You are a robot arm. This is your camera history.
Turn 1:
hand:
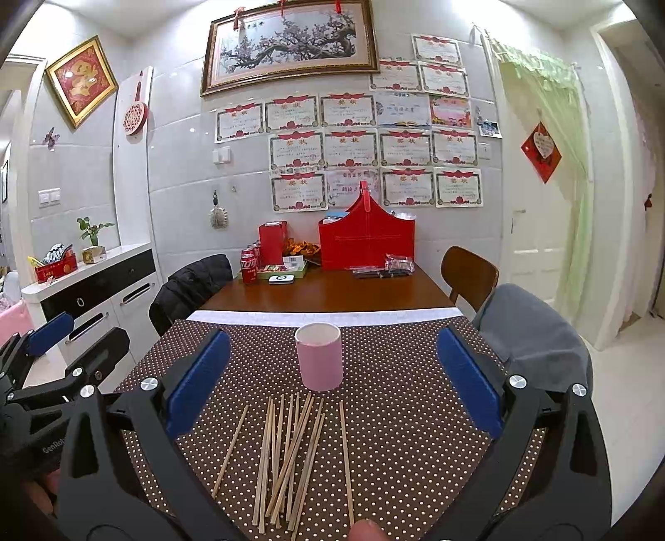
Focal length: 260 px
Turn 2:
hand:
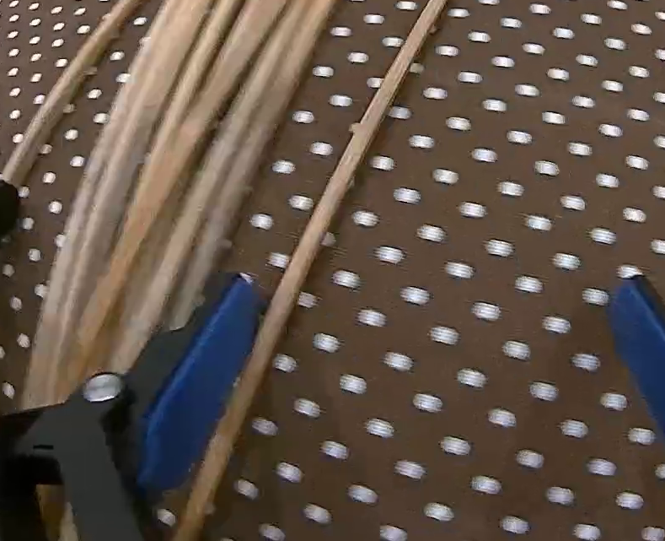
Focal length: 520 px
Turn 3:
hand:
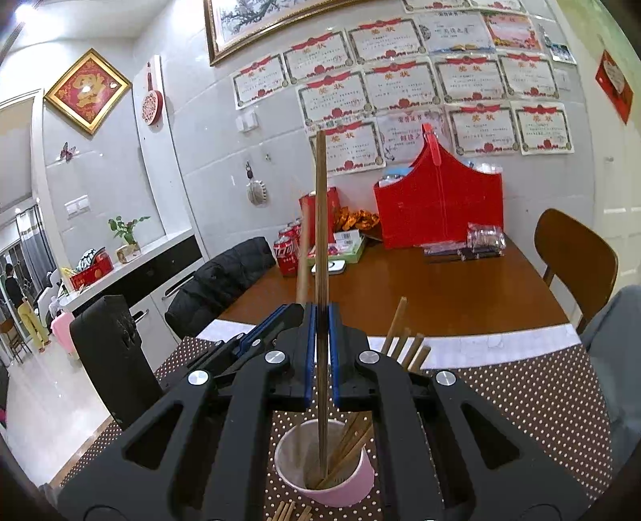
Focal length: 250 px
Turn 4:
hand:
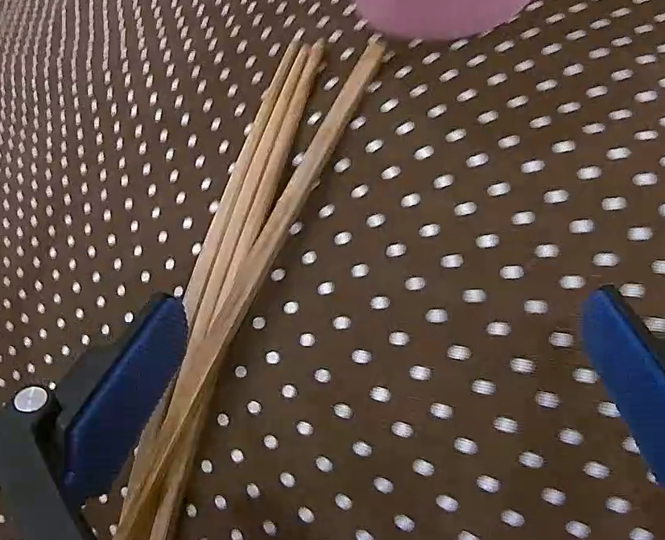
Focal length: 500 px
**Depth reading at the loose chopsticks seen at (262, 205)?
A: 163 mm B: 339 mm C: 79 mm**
A

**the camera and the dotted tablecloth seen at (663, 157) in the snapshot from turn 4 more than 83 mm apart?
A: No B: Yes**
B

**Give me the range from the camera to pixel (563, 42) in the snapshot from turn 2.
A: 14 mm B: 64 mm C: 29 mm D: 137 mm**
D

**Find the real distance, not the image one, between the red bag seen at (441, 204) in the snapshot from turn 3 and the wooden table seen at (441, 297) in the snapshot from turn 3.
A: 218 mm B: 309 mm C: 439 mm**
B

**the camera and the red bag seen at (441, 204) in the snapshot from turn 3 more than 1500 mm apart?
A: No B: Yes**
A

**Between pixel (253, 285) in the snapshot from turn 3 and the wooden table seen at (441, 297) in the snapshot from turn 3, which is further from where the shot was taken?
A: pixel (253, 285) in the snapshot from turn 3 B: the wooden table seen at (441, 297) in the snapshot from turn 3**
A

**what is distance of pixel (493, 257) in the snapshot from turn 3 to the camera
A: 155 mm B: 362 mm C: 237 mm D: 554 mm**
D

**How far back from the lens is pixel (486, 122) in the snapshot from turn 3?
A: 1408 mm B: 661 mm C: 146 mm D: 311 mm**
B

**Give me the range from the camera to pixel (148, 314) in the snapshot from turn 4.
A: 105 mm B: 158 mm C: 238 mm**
A

